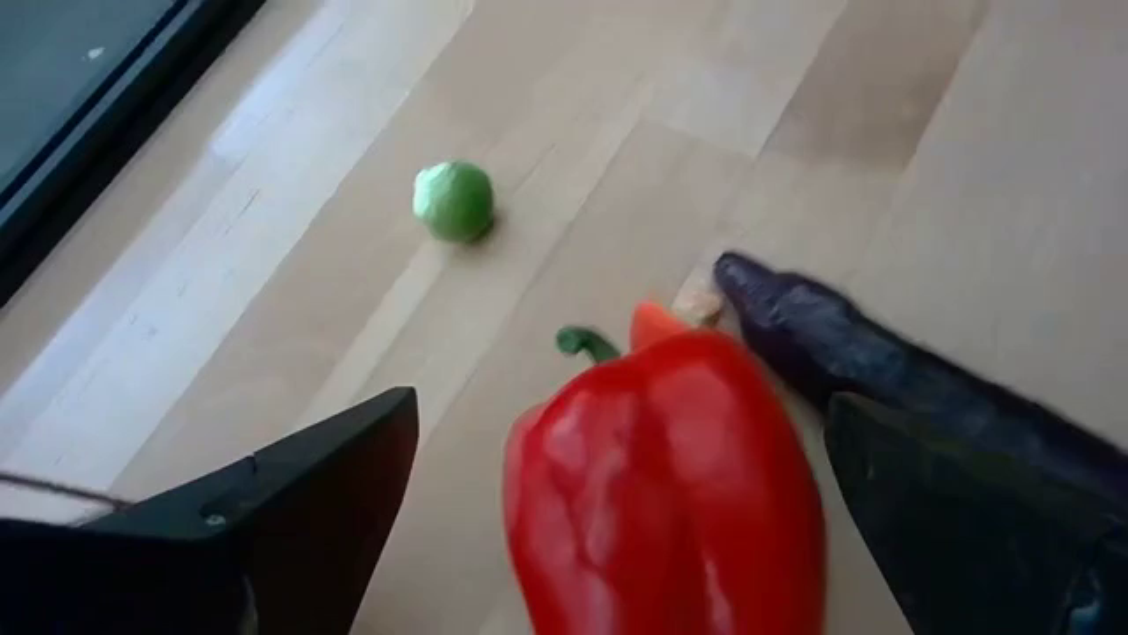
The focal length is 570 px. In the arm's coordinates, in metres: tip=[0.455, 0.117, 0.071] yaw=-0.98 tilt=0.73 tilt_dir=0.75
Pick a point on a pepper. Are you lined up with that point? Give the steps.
Pepper: at (670, 485)
Spot straight below the gripper: (624, 432)
Offset right in the picture ≈ 0.009 m
Offset up in the picture ≈ -0.011 m
Picture right, in the arm's axes = (cos(yaw), sin(yaw)) = (cos(-0.98), sin(-0.98)) = (0.557, -0.830)
Picture up, in the arm's axes = (-sin(yaw), cos(yaw)) = (0.830, 0.557)
Move = offset right × picture right + offset up × picture up = 0.009 × (0.557, -0.830) + (-0.011) × (0.830, 0.557) = (-0.004, -0.014) m
Target = tip + move = (0.455, 0.117) + (-0.004, -0.014) = (0.451, 0.103) m
Distance to move = √((-0.004)² + (-0.014)²) = 0.015 m
Lined up (within 0.02 m)? 0.015 < 0.02, so yes
